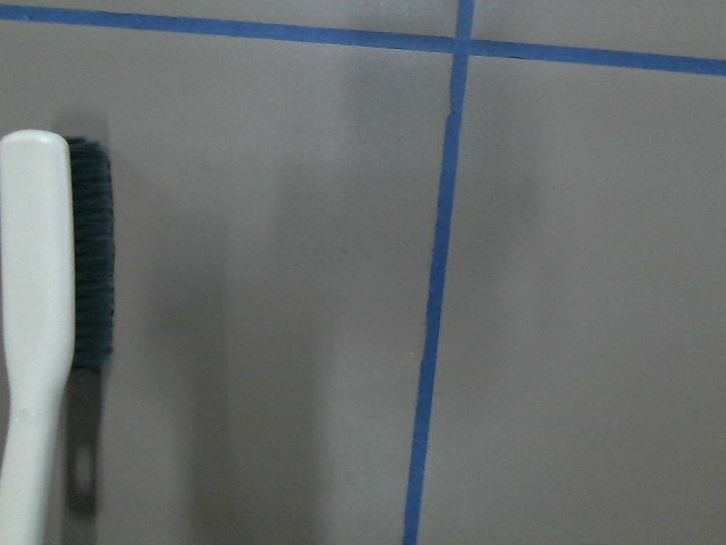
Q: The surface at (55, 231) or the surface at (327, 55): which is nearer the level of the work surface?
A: The surface at (327, 55).
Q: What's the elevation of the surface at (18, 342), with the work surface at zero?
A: 37 millimetres.
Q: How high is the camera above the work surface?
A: 342 millimetres.
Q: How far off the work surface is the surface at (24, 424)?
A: 42 millimetres.
